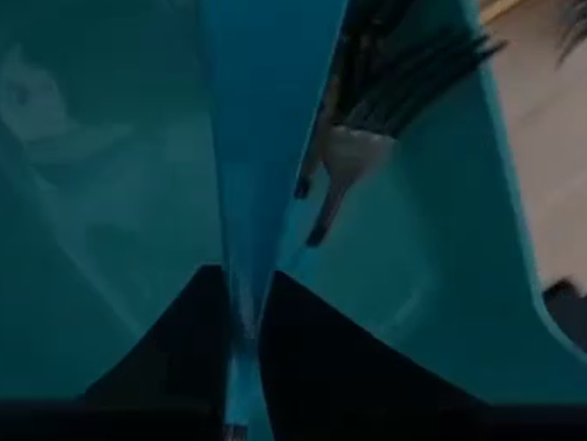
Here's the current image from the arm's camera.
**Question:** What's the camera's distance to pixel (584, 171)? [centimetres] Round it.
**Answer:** 25 centimetres

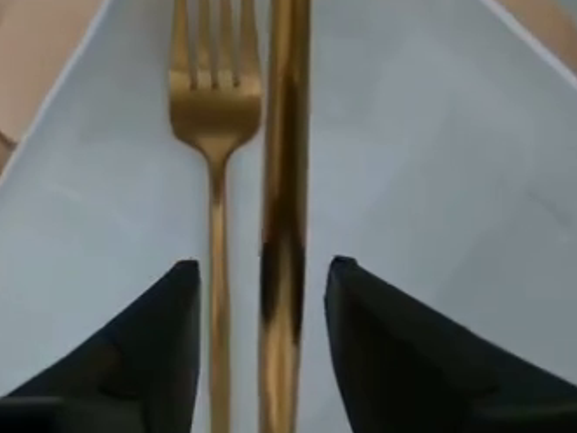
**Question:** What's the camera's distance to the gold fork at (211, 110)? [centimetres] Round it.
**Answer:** 14 centimetres

